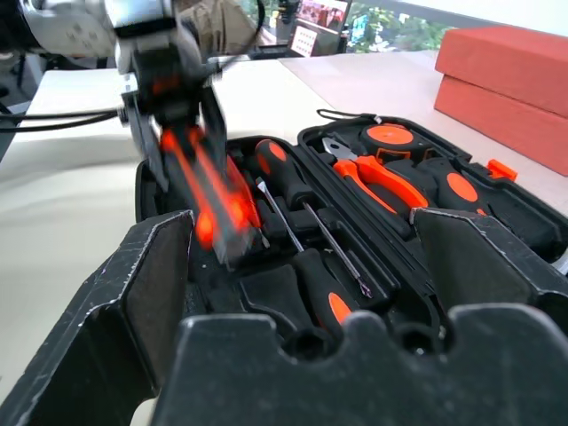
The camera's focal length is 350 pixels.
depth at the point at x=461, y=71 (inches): 18
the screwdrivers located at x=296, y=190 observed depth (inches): 11
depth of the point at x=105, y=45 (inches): 11
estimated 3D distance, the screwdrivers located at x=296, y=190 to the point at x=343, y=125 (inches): 5
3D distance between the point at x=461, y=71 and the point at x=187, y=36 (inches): 15
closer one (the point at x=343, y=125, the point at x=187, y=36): point at x=187, y=36
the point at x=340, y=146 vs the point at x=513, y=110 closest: point at x=340, y=146
